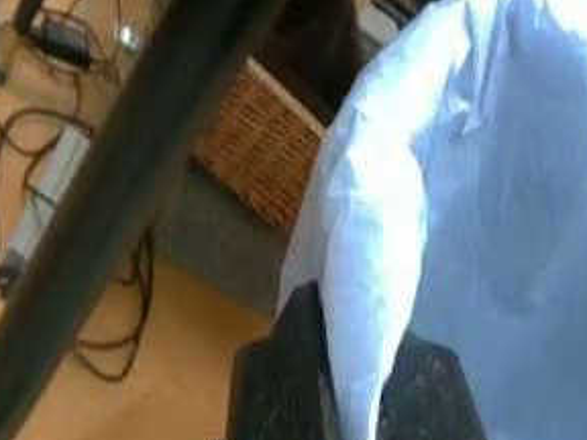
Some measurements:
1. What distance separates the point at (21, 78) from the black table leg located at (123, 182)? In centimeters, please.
About 92.2 centimetres
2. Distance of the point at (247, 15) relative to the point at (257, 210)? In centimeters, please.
About 89.2 centimetres
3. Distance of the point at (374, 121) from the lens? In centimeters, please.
About 12.1 centimetres
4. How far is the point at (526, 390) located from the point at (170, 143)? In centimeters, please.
About 21.1 centimetres
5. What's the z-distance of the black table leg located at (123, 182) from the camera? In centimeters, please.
About 35.8 centimetres
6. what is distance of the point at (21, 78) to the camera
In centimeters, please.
About 117.7 centimetres
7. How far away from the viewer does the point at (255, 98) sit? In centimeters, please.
About 107.8 centimetres
